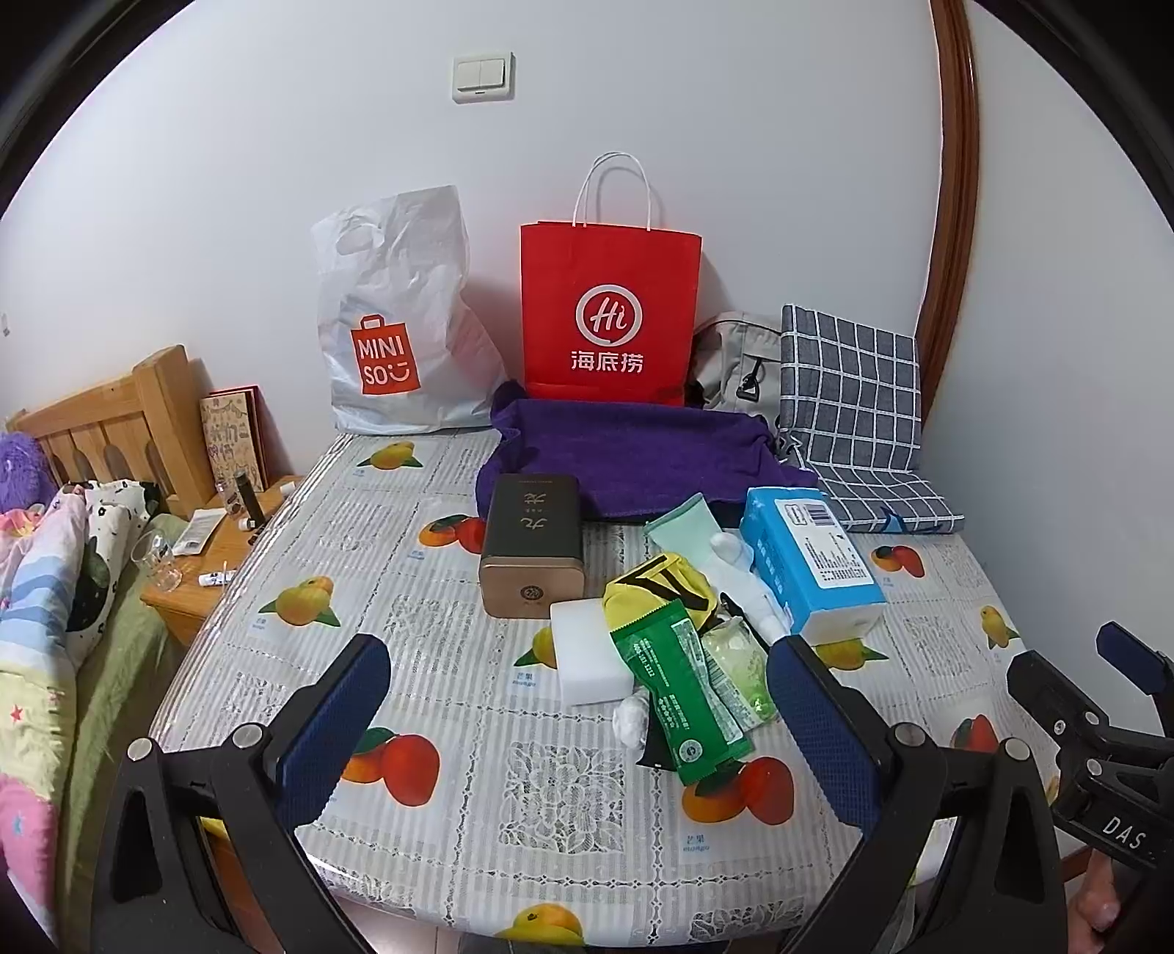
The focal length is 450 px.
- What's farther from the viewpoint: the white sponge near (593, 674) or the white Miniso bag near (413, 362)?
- the white Miniso bag
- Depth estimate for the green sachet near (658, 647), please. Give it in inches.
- 11.4 inches
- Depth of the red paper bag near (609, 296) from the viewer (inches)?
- 20.7 inches
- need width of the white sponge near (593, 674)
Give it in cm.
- 4.1 centimeters
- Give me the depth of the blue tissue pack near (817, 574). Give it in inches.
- 13.3 inches
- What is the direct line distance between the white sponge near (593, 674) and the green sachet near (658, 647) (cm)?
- 4.7 centimeters
